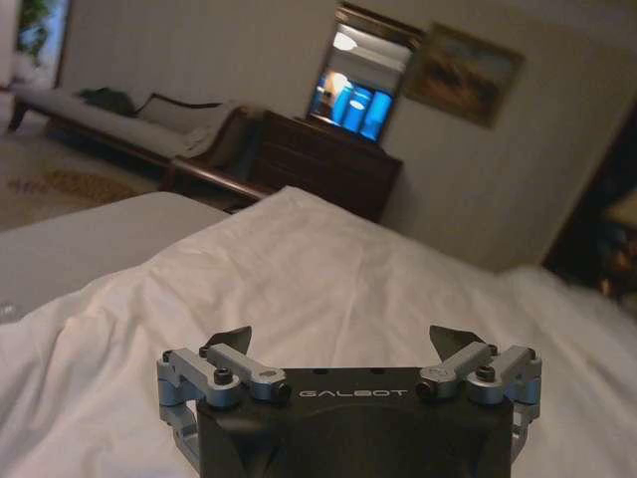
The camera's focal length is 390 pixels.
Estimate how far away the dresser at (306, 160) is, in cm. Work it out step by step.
Actual size ≈ 110.1 cm
Edge pixels: (259, 145), (392, 187)
Apparent size = √((392 - 259)² + (187 - 145)²) = 139 px
Distance = focal length × actual size / apparent size = 390 × 110.1 / 139 = 308.9 cm
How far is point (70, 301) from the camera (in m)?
0.54
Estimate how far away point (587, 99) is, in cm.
318.4
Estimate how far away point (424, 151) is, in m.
3.44
